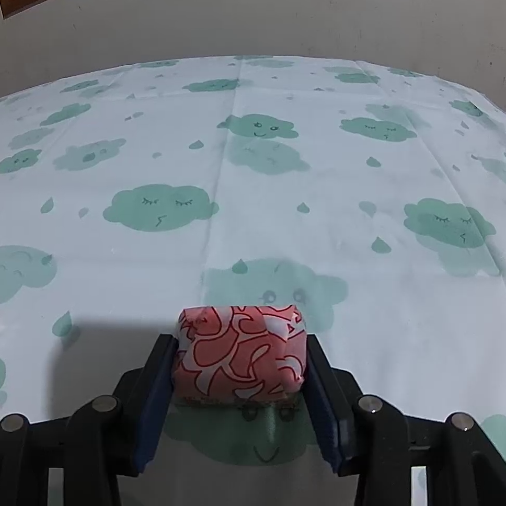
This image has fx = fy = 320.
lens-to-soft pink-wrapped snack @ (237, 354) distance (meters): 0.100
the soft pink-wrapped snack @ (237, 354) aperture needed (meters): 0.043
